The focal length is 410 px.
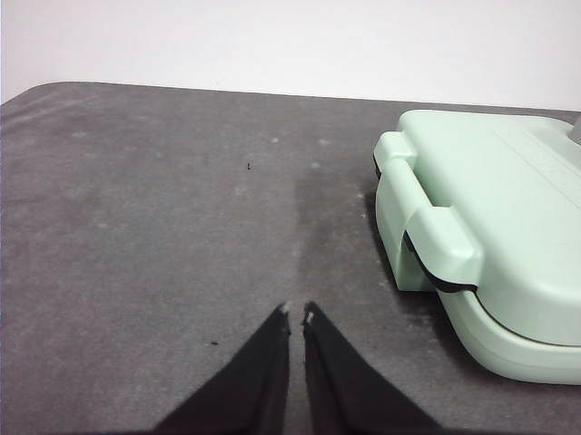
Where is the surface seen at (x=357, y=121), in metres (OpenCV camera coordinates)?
(0.087, -0.141, 0.603)

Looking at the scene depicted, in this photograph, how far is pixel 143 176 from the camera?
0.426 metres

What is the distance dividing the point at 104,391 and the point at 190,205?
0.192 m

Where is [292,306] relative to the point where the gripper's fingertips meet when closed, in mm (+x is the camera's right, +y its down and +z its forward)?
(-4, 32, 162)

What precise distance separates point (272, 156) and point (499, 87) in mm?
460

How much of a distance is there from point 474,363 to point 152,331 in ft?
0.658

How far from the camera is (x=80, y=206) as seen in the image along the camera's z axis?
0.373m

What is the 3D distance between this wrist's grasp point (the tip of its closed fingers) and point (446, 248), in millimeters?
131

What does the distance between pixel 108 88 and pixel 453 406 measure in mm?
666

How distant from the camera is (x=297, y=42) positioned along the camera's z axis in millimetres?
656

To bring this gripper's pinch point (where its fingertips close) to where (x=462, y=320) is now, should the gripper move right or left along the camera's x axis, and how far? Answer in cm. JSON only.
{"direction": "right", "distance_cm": 9.2}

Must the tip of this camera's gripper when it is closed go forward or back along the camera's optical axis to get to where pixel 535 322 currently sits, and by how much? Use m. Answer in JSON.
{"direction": "forward", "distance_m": 0.073}

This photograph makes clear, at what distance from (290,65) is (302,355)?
53.9cm

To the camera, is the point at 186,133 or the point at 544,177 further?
the point at 186,133

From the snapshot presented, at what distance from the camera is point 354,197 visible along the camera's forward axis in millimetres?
417

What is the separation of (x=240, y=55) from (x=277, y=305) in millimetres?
504

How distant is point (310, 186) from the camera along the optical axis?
1.417ft

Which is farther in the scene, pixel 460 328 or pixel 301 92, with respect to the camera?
pixel 301 92

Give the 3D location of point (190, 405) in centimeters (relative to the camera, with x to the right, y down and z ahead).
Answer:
(-1.9, 3.3, 7.3)

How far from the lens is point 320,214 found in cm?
38.7

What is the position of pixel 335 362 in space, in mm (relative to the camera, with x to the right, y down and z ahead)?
(8, 30, 86)

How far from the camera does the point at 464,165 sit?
29.1 cm

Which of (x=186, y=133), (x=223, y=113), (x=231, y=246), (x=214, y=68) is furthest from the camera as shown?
(x=214, y=68)

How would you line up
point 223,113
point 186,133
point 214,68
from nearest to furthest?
1. point 186,133
2. point 223,113
3. point 214,68

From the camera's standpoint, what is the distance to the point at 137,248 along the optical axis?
1.072ft

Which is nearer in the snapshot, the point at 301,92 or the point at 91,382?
the point at 91,382

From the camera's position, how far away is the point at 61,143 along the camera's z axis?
0.479 m
